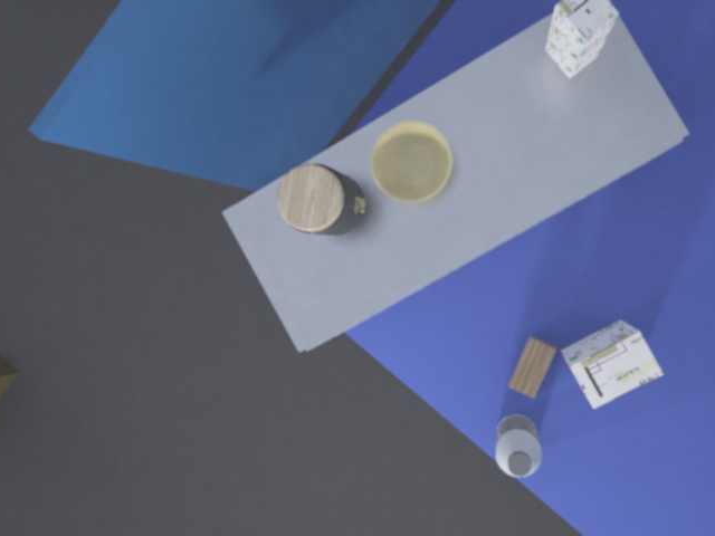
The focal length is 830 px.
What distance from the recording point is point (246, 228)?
1.005 m

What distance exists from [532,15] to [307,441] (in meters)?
1.402

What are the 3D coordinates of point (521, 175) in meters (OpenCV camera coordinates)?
(0.188, -0.106, 0.948)

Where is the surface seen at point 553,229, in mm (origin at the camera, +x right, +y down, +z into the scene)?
(290, -57, 1223)

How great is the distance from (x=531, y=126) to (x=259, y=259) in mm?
356

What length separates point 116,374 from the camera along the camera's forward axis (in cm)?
235.7

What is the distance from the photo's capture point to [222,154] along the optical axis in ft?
5.370

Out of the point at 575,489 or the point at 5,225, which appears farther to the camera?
the point at 5,225

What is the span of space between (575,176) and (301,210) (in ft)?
1.052

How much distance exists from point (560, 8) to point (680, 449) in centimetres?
72.1

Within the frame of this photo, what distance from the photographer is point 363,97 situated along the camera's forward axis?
2213 mm

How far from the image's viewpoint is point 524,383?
1205 millimetres

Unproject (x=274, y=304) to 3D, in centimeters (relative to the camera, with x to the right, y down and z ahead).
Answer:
(-10.1, 4.4, 100.1)

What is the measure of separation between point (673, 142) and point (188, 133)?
82.5 centimetres

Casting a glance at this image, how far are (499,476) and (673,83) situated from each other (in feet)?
4.209

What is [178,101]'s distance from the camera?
1309 millimetres

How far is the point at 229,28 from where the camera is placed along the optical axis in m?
1.283

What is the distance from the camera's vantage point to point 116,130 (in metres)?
1.209

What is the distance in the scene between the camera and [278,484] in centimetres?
228.2
